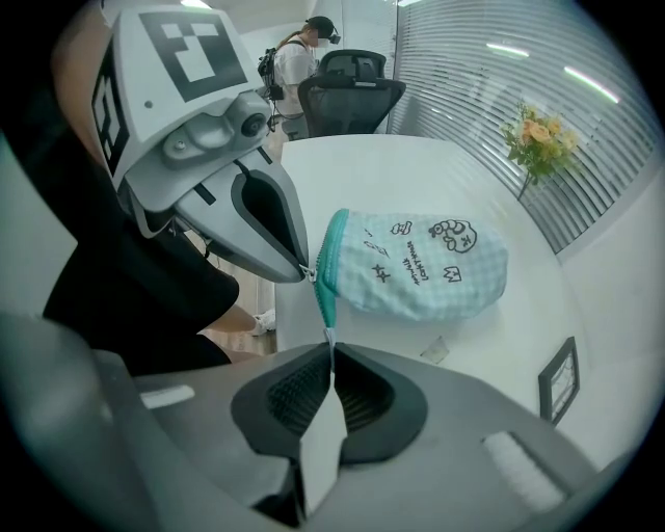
What's the range from the camera to the pouch seen at [421, 266]? Measure in mm. No need to be exact. 142 millimeters
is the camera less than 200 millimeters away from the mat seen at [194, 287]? not in this picture
Quick one: depth of pixel [253, 283]? Measure in mm. No need to be exact. 1068 millimeters
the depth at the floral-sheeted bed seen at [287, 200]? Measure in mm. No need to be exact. not in view
Which of these is closer to the viewer: pixel [262, 296] or pixel [393, 183]? pixel [393, 183]
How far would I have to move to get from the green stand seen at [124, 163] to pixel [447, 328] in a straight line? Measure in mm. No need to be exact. can't see any green stand
